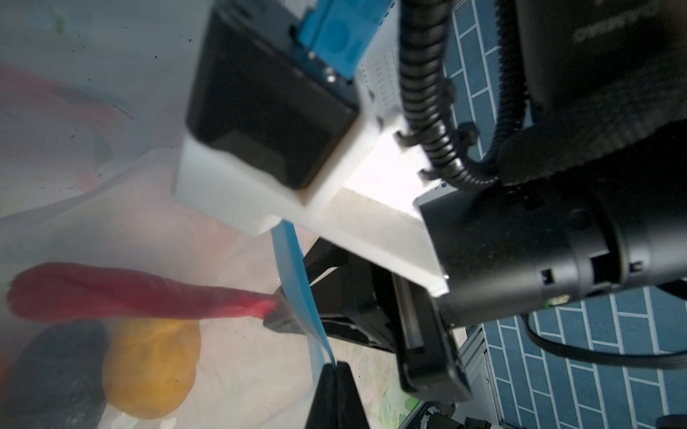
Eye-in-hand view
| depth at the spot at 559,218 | 78 mm |
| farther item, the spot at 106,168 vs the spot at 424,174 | the spot at 106,168 |
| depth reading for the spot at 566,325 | 524 mm |
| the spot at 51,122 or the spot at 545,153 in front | the spot at 545,153 |
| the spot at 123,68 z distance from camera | 243 mm |
